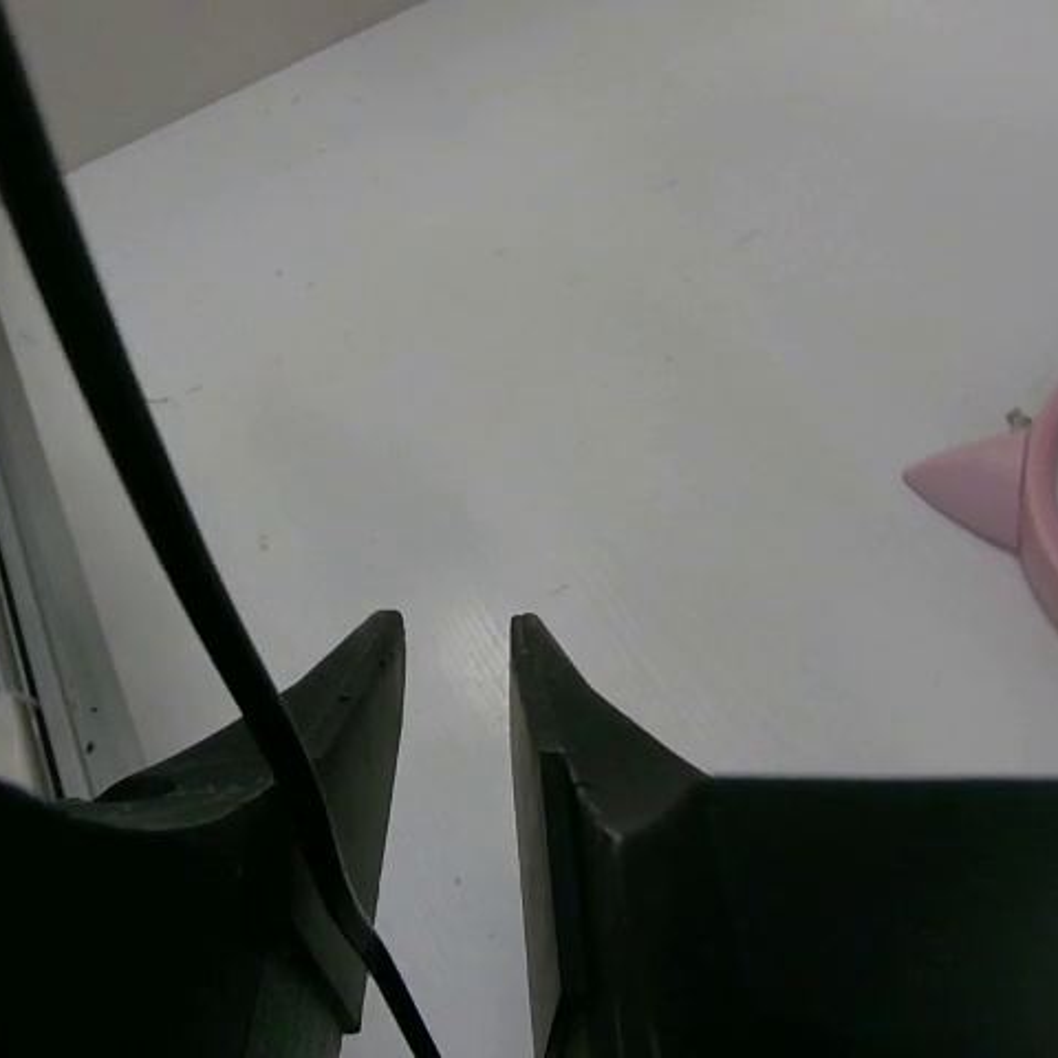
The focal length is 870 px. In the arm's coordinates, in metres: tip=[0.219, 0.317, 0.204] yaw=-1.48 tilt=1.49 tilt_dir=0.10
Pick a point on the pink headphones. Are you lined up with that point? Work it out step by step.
Pink headphones: pixel (992, 486)
Going straight down, the gripper lands at: (572, 885)
Offset right in the picture ≈ 0.173 m
Offset up in the picture ≈ 0.135 m
Picture right, in the arm's axes = (cos(yaw), sin(yaw)) = (cos(-1.48), sin(-1.48)) = (0.091, -0.996)
Picture up, in the arm's axes = (-sin(yaw), cos(yaw)) = (0.996, 0.091)
Move = offset right × picture right + offset up × picture up = 0.173 × (0.091, -0.996) + 0.135 × (0.996, 0.091) = (0.150, -0.160) m
New position = tip + move = (0.219, 0.317) + (0.150, -0.160) = (0.369, 0.157) m
Length of the move = √(0.150² + (-0.160)²) = 0.219 m
Lined up (within 0.02 m)? 0.219 ≥ 0.02, so no
